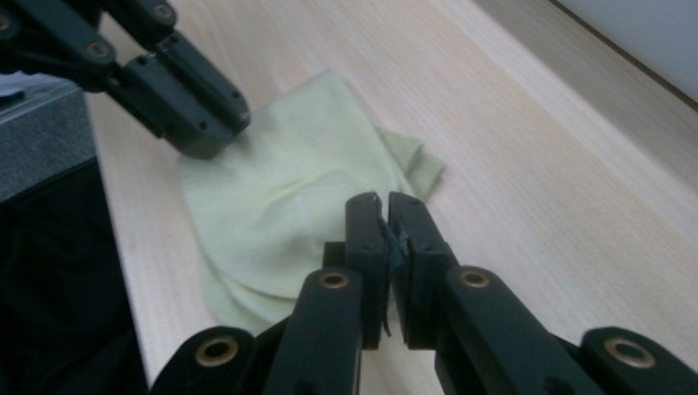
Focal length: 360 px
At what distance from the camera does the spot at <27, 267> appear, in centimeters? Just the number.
21.5
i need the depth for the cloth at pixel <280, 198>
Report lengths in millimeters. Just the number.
146
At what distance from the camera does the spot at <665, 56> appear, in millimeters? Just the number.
148
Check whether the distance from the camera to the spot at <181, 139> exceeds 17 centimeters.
No.
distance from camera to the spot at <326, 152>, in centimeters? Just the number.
15.1
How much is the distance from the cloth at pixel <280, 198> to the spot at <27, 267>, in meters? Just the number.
0.186
